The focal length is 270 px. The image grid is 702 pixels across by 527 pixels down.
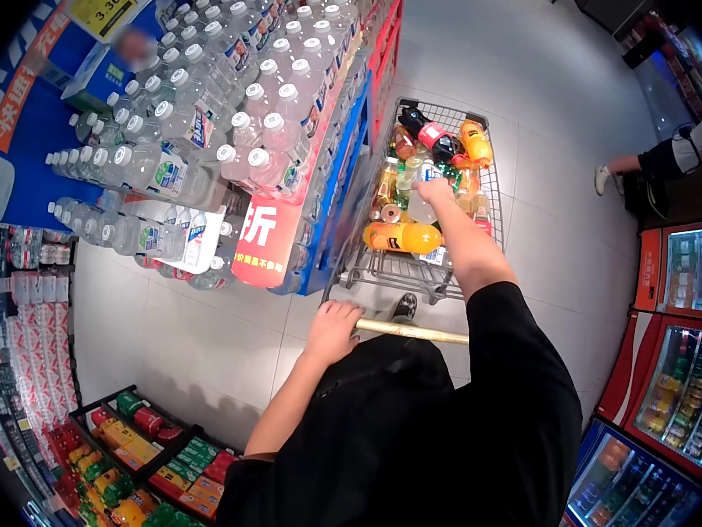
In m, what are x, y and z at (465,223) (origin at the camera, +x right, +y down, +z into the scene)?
(0.216, -0.076, 0.472)

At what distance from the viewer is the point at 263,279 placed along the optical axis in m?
0.569

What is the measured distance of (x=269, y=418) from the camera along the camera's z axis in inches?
16.55

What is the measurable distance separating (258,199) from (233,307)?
1.112m

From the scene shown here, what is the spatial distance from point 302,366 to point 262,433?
0.520 feet

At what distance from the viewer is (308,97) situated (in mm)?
427

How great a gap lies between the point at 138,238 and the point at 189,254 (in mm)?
165

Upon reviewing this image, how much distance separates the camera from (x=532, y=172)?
145.3 cm

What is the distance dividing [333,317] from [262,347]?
112.8 centimetres

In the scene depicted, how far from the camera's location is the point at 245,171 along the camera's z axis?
1.459 feet

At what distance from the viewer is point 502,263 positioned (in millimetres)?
397

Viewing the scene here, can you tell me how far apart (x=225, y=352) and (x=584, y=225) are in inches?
106.64

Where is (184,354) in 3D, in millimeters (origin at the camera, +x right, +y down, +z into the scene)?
(-1194, 645, 1581)

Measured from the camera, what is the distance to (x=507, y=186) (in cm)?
148.2

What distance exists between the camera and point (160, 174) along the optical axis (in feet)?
1.109

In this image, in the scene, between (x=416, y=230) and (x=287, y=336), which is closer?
(x=416, y=230)

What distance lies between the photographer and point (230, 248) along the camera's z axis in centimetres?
60.1

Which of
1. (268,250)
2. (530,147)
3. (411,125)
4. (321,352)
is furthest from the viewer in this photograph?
(530,147)

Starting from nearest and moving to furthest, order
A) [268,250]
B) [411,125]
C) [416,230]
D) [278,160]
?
[278,160]
[268,250]
[416,230]
[411,125]

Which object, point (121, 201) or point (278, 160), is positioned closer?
point (278, 160)

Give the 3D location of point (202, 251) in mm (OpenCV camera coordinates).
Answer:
(-339, -29, 550)

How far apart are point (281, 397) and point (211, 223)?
0.404 meters
